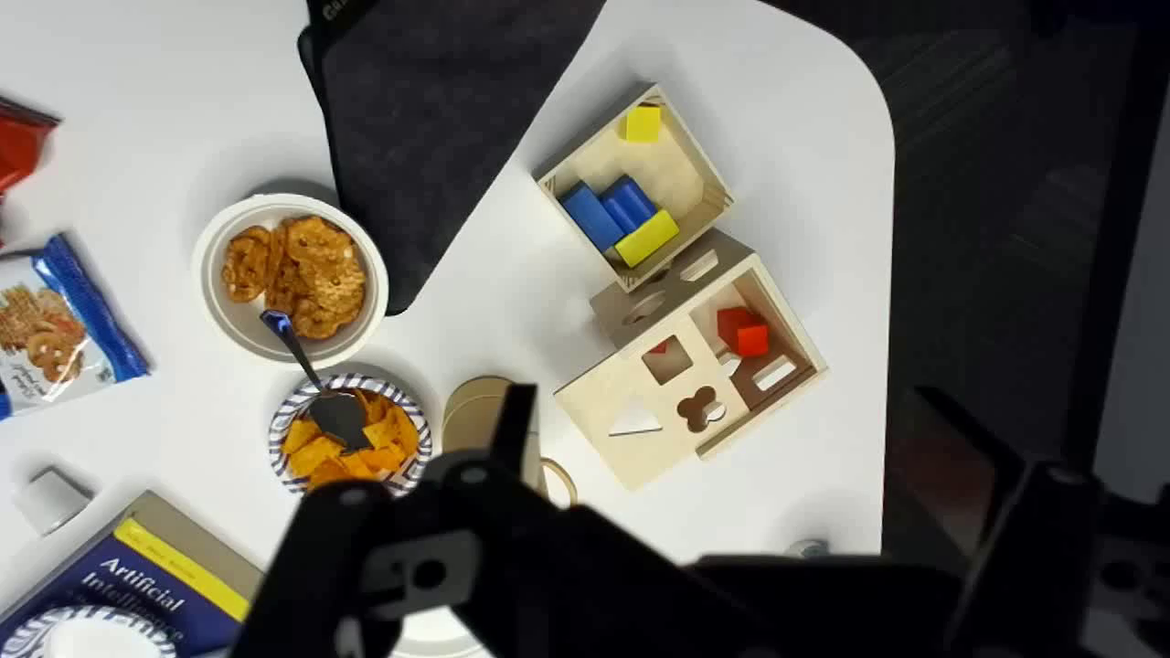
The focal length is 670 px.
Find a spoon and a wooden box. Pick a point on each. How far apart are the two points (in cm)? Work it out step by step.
Spoon: at (335, 408), depth ≈ 64.0 cm
Wooden box: at (668, 165), depth ≈ 64.2 cm
Difference across the image ≈ 39.4 cm
Depth difference = 64.2 − 64.0 = 0.2 cm
Distance = √(difference across the image² + depth difference²) = √(39.4² + 0.2²) = 39.4 cm
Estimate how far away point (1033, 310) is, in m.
1.652
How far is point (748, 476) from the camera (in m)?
0.785
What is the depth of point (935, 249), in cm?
156.0
